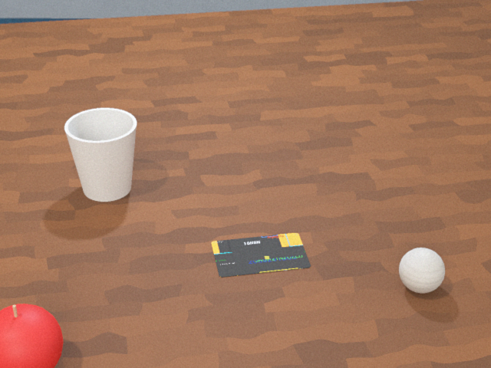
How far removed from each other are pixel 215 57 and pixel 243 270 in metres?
0.473

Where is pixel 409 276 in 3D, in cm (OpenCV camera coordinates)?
(14.2, 8.0, 68.4)

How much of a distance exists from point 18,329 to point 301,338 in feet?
0.744

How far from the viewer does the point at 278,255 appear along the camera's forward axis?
2.441ft

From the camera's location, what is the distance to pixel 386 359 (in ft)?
2.083

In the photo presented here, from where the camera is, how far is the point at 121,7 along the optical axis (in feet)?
12.252

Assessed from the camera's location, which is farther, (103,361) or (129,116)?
(129,116)

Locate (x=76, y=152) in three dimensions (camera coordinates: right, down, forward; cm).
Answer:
(-16.8, -3.1, 78.6)

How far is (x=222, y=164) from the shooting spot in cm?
88.1

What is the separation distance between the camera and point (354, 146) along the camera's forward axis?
36.06 inches

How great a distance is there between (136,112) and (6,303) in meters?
0.361

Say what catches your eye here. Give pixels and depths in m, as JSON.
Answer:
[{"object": "ball", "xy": [422, 270], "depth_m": 0.678}]

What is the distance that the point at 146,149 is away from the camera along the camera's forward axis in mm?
906

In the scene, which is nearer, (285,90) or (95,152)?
(95,152)

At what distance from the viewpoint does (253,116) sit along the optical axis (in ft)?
3.203

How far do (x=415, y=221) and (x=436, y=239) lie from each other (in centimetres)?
3.4

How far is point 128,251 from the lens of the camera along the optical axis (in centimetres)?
74.8

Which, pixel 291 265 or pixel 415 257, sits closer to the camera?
pixel 415 257
